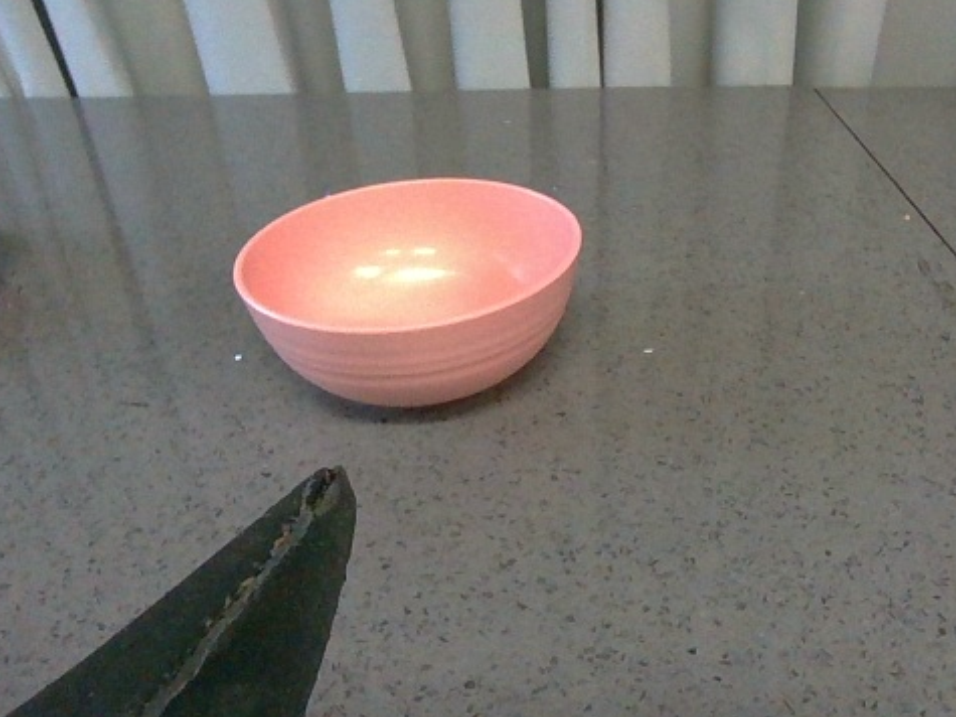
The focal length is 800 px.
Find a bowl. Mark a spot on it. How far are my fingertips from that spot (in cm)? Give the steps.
Where the fingertips would meet: pixel (651, 484), depth ≈ 10.0 cm
Bowl: pixel (411, 289), depth ≈ 39.5 cm
Forward = object depth − fingertip depth = 39.5 − 10.0 = 29.5 cm
Right of the fingertips ≈ -9.5 cm
Down from the fingertips ≈ -3.0 cm
Straight-line distance = √(forward² + right² + down²) = √(29.5² + (-9.5)² + (-3.0)²) = 31.1 cm
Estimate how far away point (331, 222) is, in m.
0.377
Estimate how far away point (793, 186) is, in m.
0.511
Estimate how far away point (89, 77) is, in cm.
71.0
